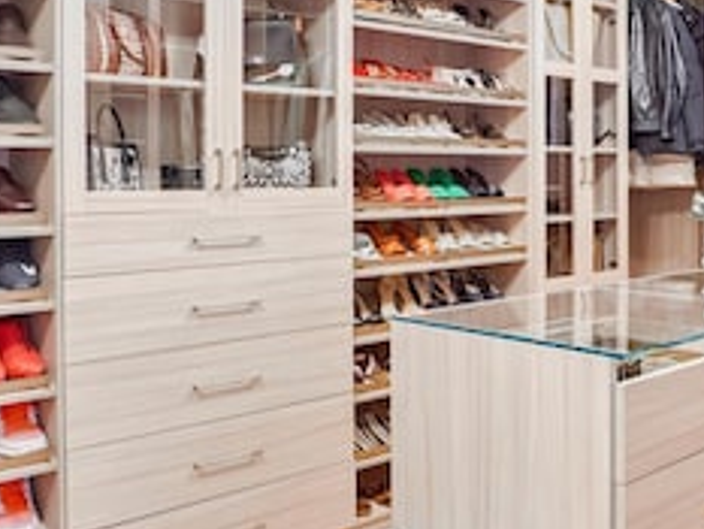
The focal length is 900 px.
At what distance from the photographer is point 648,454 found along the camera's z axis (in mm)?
1410

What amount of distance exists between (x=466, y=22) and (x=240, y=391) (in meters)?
1.58

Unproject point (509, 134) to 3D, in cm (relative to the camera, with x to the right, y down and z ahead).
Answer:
(62, -51, 343)

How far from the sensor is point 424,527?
5.63ft

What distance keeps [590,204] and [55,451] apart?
7.23 feet

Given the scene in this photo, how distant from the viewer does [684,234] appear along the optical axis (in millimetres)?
4070

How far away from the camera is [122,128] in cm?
248

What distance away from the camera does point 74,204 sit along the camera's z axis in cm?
236

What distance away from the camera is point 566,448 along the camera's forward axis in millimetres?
1435

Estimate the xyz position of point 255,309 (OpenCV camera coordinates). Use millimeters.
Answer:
(-260, 119, 2678)

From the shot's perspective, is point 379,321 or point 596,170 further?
point 596,170

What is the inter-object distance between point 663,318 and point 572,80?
207 cm

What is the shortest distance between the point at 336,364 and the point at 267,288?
0.35 metres

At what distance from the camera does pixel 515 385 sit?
4.94 ft

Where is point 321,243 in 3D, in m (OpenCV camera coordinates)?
(-0.08, -0.07, 2.81)

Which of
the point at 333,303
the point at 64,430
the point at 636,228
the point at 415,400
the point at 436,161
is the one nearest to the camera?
the point at 415,400

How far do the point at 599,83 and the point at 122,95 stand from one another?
6.75ft

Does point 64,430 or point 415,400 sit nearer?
point 415,400

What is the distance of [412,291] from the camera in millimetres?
3241

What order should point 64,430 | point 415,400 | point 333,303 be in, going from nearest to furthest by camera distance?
1. point 415,400
2. point 64,430
3. point 333,303

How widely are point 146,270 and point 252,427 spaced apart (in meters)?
0.56

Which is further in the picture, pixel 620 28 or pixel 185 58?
pixel 620 28

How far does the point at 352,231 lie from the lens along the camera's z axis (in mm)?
2895
